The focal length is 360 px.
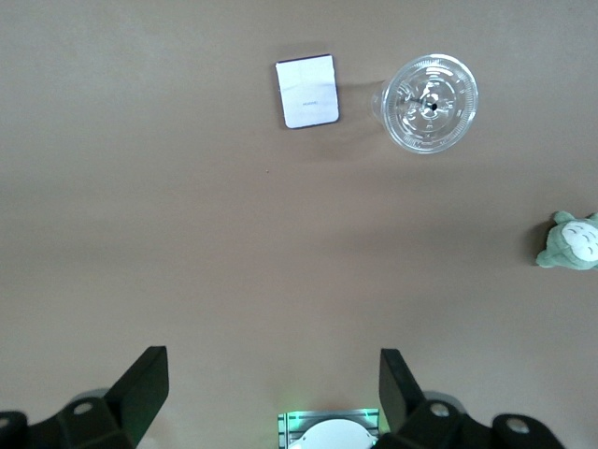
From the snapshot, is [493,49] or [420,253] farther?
[420,253]

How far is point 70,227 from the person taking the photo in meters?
0.54

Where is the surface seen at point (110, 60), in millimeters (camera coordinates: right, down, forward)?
(-249, -216, 467)

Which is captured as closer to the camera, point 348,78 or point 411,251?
point 348,78

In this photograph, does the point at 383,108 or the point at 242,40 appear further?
the point at 242,40

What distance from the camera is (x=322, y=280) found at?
58.9 centimetres

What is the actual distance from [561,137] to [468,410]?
1.714ft

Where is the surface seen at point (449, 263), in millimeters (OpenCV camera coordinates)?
(243, 61, 590)

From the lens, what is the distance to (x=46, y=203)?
1.729ft

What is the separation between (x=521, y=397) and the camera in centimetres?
69.5

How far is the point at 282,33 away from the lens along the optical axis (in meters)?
0.47

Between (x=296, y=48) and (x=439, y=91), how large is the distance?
0.672ft

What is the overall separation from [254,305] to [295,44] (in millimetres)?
397

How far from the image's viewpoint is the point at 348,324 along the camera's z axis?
621mm

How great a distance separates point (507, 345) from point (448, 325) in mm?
126

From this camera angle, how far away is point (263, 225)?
0.55 meters

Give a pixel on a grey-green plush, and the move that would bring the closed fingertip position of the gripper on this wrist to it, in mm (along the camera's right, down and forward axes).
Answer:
(570, 240), offset (406, -38, 363)

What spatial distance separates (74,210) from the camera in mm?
533
